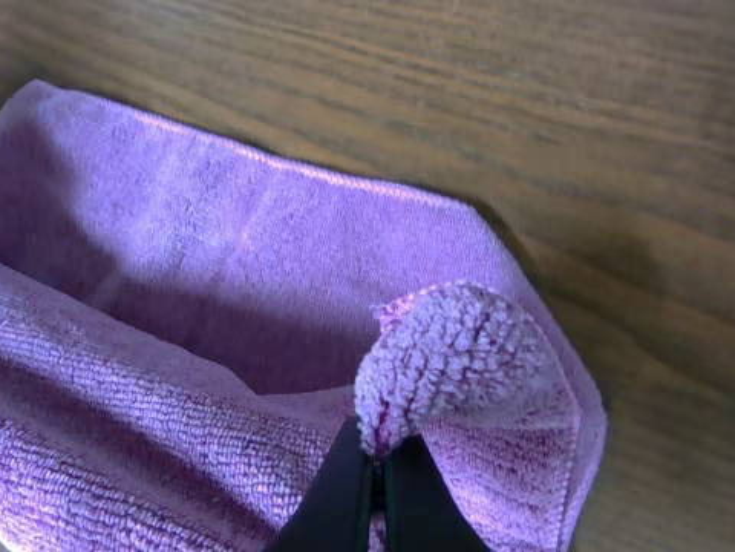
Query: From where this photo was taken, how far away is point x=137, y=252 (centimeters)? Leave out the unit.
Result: 20.7
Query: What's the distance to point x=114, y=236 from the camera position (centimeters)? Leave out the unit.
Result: 21.1
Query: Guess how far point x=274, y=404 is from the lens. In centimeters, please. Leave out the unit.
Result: 15.9
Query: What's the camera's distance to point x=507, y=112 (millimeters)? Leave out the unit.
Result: 181
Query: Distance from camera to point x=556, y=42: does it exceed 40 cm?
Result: No
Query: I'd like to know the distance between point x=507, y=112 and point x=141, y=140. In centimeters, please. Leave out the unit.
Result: 15.6
